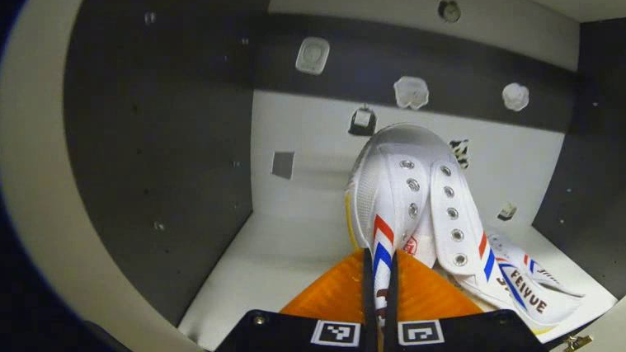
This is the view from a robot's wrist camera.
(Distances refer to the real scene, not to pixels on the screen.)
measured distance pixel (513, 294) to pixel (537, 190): 29.3 centimeters
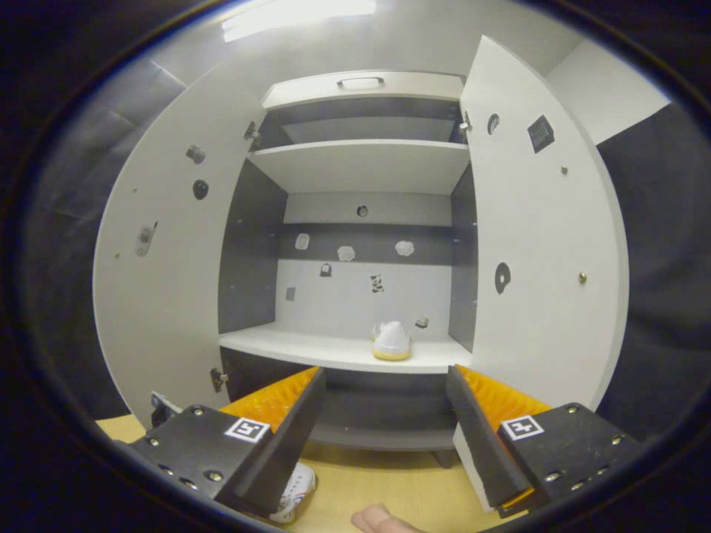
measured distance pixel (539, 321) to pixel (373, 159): 46.2 centimeters
